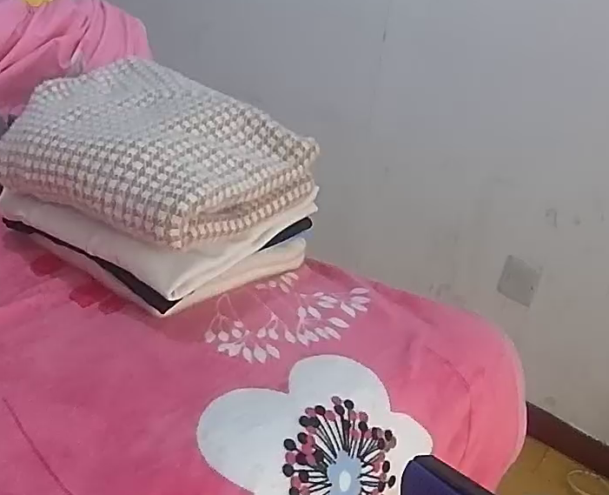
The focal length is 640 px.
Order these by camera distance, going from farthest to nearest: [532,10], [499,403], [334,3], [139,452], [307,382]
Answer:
[334,3]
[532,10]
[499,403]
[307,382]
[139,452]

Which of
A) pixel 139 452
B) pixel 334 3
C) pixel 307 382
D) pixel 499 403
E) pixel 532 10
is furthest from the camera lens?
pixel 334 3

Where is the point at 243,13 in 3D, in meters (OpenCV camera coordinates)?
(-0.144, -0.618, 1.638)

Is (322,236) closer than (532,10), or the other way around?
(532,10)

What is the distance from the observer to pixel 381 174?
1505mm

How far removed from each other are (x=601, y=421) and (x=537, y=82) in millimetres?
722

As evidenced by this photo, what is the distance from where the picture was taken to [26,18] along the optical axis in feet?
2.564

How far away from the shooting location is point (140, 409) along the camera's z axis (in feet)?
1.546

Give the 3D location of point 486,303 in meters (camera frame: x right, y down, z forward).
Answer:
(0.410, 0.117, 1.415)

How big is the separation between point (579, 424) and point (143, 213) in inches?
45.77

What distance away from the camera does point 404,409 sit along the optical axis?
22.20 inches

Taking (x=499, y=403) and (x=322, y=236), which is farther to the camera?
(x=322, y=236)

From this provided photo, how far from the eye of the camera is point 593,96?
118.1cm

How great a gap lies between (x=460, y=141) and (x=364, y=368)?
2.986 ft

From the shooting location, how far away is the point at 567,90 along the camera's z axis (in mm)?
1209

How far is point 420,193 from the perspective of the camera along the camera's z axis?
1.459 m

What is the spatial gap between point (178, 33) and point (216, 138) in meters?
1.289

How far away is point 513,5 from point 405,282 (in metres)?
0.678

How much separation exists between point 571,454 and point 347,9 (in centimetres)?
113.8

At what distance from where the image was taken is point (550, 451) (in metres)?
1.386

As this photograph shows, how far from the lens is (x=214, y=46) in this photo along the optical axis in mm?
1717

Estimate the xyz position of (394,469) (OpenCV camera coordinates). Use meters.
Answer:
(0.081, 0.186, 0.530)

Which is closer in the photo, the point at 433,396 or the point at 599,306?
the point at 433,396
